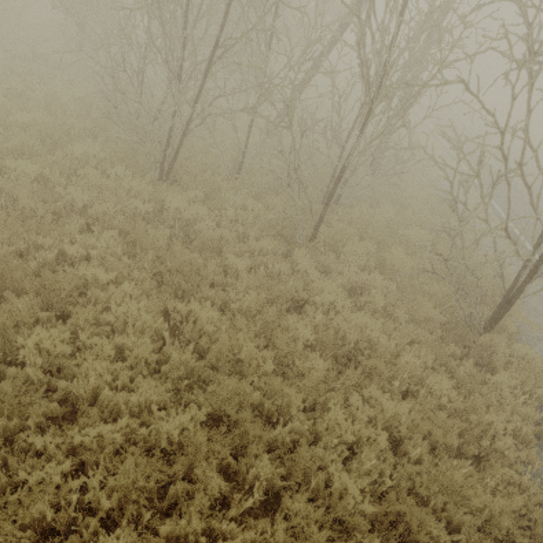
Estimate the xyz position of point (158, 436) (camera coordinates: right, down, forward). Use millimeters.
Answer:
(-1274, 1871, 4781)

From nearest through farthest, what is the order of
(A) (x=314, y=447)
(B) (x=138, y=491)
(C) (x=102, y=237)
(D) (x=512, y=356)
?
1. (B) (x=138, y=491)
2. (A) (x=314, y=447)
3. (C) (x=102, y=237)
4. (D) (x=512, y=356)

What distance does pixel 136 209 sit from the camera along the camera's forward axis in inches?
330

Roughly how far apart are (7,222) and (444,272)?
8.52 metres

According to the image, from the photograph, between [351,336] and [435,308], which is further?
[435,308]

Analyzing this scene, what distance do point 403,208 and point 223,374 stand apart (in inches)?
361

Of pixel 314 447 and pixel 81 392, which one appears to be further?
pixel 314 447

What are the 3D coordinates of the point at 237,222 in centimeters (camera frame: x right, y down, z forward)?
(-77, -106, 985)

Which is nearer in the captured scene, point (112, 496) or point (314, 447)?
point (112, 496)

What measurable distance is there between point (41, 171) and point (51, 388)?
16.9 feet

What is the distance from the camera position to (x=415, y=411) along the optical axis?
6.18 m

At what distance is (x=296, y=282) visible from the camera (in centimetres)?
784

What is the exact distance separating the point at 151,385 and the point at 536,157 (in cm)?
674

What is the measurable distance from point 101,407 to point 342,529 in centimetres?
306

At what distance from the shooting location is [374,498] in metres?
5.22

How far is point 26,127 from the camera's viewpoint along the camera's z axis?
10.1 meters

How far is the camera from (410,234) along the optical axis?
37.1 feet

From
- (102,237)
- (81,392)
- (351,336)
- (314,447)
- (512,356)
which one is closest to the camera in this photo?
(81,392)

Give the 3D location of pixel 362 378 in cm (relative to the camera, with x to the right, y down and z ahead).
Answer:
(138, 166, 664)

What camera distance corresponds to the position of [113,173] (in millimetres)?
9074

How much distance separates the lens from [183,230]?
8886 millimetres

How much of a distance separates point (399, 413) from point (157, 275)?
416 centimetres

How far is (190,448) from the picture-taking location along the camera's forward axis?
4473 mm
